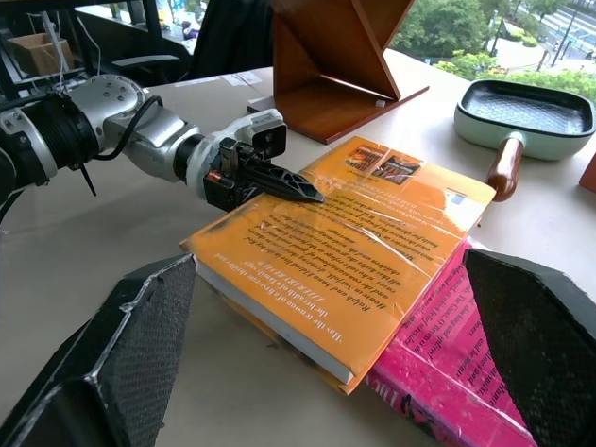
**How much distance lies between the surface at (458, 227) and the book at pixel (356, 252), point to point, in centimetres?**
8.5

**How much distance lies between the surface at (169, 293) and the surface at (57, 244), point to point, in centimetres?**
35.4

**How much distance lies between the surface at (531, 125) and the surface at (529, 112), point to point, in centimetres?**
4.0

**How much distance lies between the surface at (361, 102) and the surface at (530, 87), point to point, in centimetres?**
24.2

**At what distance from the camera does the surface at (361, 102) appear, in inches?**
23.0

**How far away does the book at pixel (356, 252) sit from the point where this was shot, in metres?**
0.266

